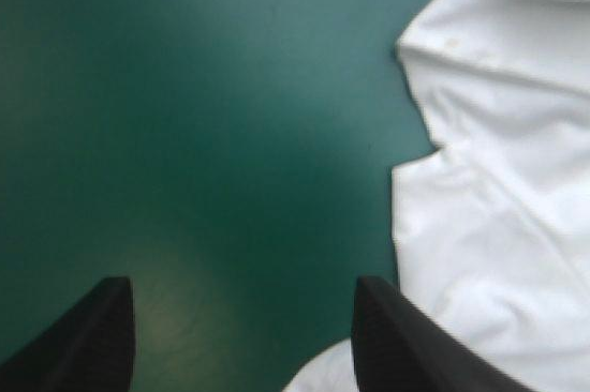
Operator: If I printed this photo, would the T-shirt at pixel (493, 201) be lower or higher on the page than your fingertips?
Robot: Higher
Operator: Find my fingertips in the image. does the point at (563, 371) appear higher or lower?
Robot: Lower
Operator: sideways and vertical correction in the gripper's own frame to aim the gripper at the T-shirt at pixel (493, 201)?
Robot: Right by 4.7 inches, then down by 1.2 inches
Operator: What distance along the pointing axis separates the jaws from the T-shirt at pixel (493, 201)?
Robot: ~5.2 inches
